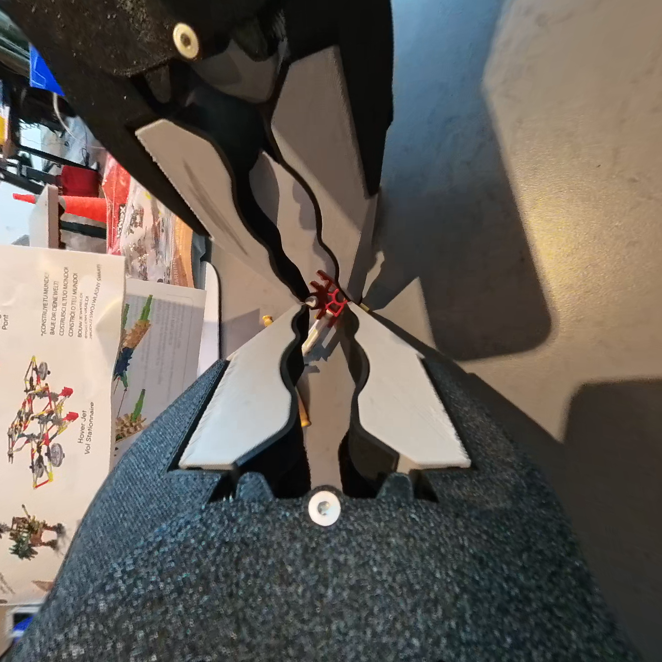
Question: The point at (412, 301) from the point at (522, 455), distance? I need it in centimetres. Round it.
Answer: Somewhere around 9 centimetres.

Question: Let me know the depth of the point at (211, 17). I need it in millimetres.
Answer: I'd say 64 millimetres.

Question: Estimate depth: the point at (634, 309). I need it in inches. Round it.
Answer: Its depth is about 4 inches.

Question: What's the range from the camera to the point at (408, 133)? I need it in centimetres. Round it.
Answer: About 15 centimetres from the camera.

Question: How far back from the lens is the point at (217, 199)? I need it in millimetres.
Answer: Approximately 104 millimetres.

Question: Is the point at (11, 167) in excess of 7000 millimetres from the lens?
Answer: nope

